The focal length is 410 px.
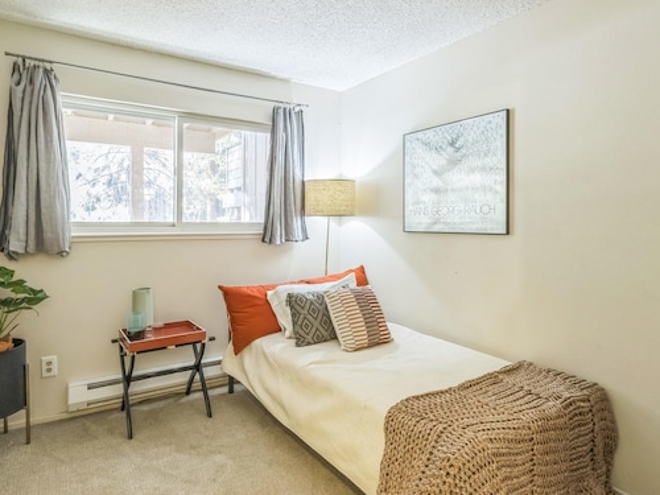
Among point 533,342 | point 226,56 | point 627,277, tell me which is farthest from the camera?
point 226,56

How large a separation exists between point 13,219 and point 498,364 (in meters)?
2.78

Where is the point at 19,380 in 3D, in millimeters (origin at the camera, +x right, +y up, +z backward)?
(-1657, -710, -2119)

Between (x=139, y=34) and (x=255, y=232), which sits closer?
(x=139, y=34)

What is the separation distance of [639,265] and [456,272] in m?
0.98

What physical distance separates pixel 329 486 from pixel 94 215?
7.10 feet

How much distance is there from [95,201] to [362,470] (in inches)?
89.9

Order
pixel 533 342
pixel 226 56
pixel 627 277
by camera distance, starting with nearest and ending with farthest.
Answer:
1. pixel 627 277
2. pixel 533 342
3. pixel 226 56

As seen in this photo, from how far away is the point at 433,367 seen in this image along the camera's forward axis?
84.3 inches

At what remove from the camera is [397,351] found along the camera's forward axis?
7.84 feet

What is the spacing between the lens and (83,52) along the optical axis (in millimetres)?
2505

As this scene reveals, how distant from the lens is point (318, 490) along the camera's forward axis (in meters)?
1.92

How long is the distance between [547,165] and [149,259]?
2494 millimetres

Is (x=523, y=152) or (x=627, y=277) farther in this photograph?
(x=523, y=152)

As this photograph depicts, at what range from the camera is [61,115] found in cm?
240

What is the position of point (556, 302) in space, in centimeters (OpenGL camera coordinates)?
(115, -28, -216)

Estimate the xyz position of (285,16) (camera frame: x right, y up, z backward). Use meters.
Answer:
(-0.25, 1.30, -2.29)

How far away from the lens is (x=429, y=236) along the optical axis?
2.85 metres

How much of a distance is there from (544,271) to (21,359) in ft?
9.27

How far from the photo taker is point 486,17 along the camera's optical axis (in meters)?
2.34

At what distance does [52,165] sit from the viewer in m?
2.34

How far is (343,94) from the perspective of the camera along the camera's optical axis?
11.9 ft

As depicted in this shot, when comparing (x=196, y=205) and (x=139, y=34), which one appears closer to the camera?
(x=139, y=34)
